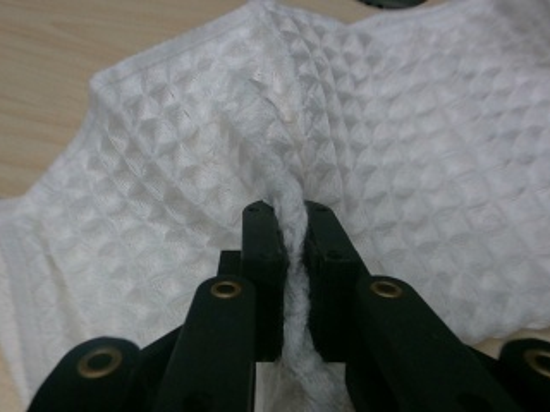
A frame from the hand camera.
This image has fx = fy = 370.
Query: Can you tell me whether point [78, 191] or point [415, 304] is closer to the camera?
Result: point [415, 304]
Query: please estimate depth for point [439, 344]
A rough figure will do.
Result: about 59 millimetres
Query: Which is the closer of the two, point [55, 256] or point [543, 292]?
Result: point [543, 292]
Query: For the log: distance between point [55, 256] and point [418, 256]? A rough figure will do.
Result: about 131 millimetres
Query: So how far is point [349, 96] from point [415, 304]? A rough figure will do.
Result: about 124 millimetres
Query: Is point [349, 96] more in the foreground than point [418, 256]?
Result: no
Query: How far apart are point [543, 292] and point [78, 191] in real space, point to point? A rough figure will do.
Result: about 172 millimetres
